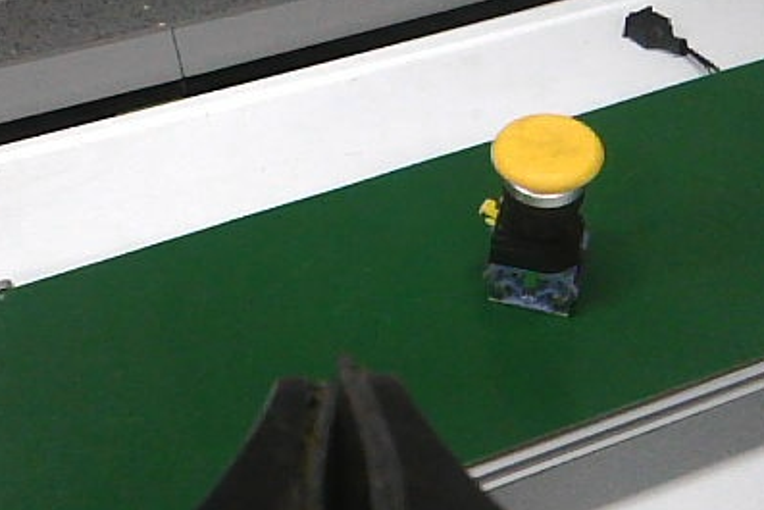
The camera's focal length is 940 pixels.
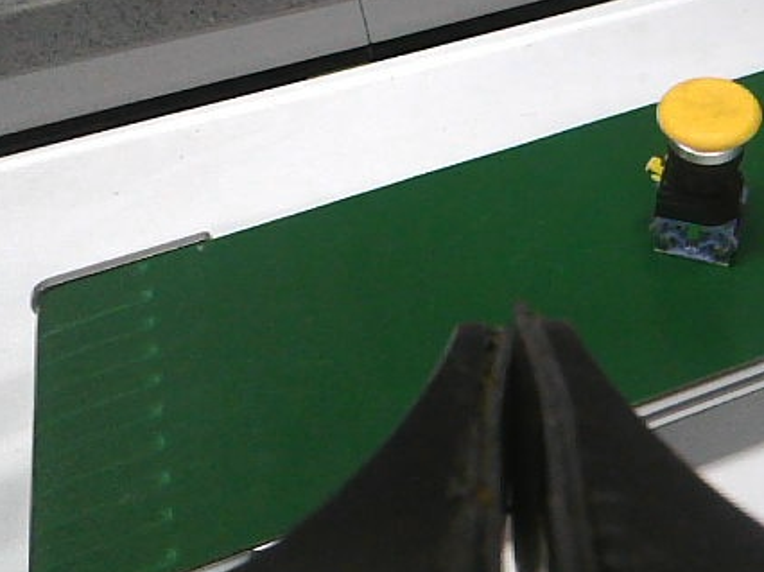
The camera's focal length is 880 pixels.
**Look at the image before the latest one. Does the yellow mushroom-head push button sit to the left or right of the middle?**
right

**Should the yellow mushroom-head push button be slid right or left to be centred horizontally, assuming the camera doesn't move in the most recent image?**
left

